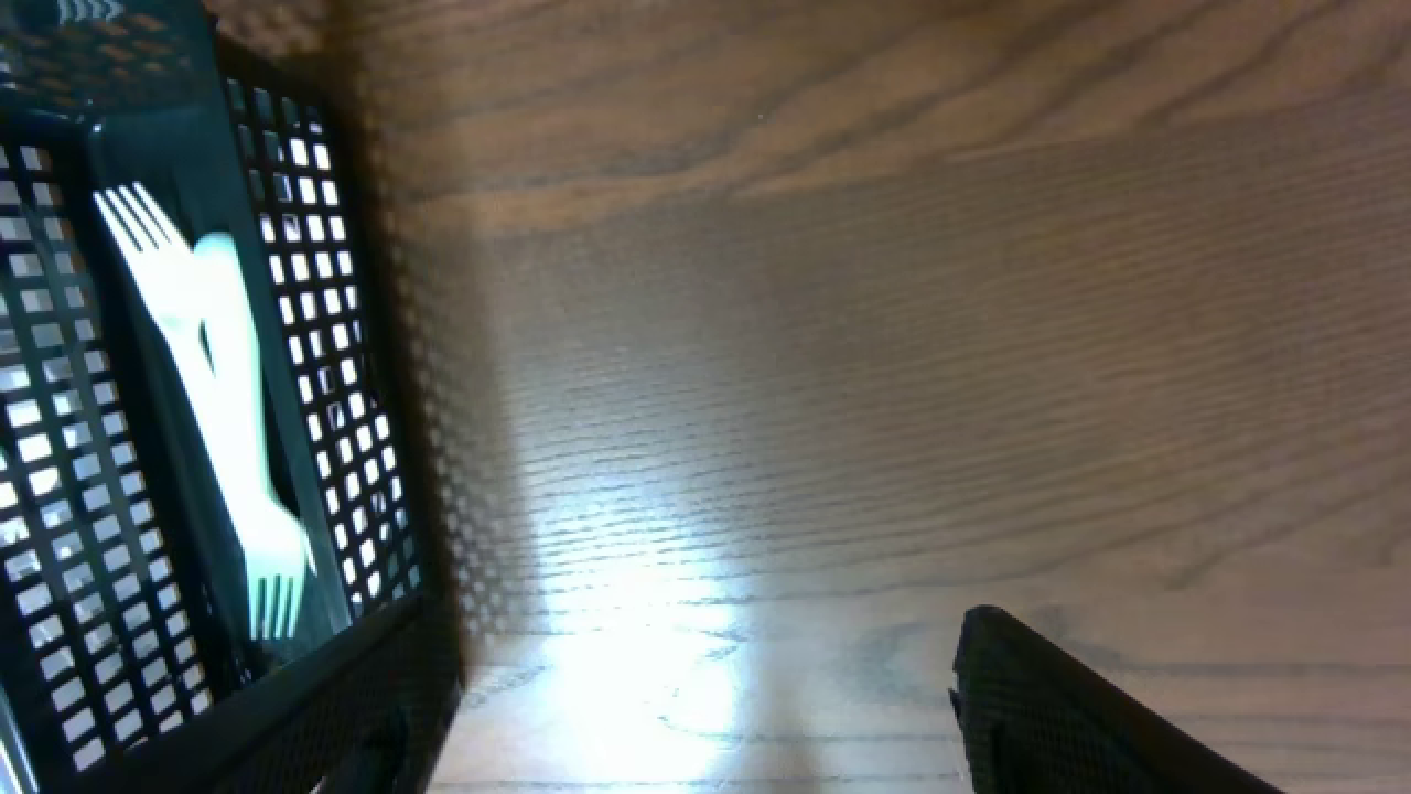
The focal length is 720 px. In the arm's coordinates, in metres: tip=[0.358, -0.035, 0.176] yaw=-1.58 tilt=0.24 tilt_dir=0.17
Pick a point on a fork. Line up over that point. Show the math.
Fork: at (188, 279)
Spot straight below the gripper: (723, 390)
Offset right in the picture ~ -0.206 m
Offset up in the picture ~ 0.044 m
Picture right, in the arm's axes = (cos(yaw), sin(yaw)) = (cos(-1.58), sin(-1.58)) = (-0.009, -1.000)
Picture up, in the arm's axes = (-sin(yaw), cos(yaw)) = (1.000, -0.009)
Move = offset right * picture right + offset up * picture up = -0.206 * (-0.009, -1.000) + 0.044 * (1.000, -0.009) = (0.046, 0.206) m
Target = tip + move = (0.358, -0.035) + (0.046, 0.206) = (0.404, 0.171) m
Distance to move = sqrt(0.046**2 + 0.206**2) = 0.211 m
Lined up already (within 0.02 m)? 0.211 >= 0.02, so no
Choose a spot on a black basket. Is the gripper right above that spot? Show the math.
Black basket: at (139, 102)
Spot straight below the gripper: (723, 390)
Offset right in the picture ~ -0.211 m
Offset up in the picture ~ 0.107 m
Picture right, in the arm's axes = (cos(yaw), sin(yaw)) = (cos(-1.58), sin(-1.58)) = (-0.009, -1.000)
Picture up, in the arm's axes = (-sin(yaw), cos(yaw)) = (1.000, -0.009)
Move = offset right * picture right + offset up * picture up = -0.211 * (-0.009, -1.000) + 0.107 * (1.000, -0.009) = (0.109, 0.210) m
Target = tip + move = (0.358, -0.035) + (0.109, 0.210) = (0.467, 0.175) m
Distance to move = sqrt(0.109**2 + 0.210**2) = 0.237 m
Lined up (within 0.02 m)? 0.237 >= 0.02, so no
